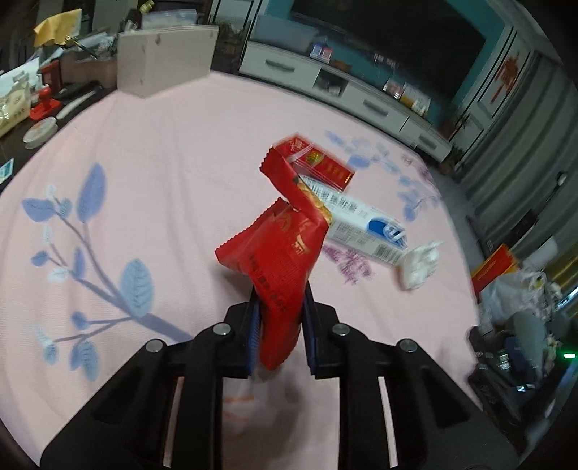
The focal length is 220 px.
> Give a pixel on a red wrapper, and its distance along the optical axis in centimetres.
274,260, 10cm
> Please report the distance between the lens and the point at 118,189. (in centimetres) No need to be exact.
16cm
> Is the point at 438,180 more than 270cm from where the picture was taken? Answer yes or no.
No
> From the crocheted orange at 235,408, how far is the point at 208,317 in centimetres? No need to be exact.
Not visible
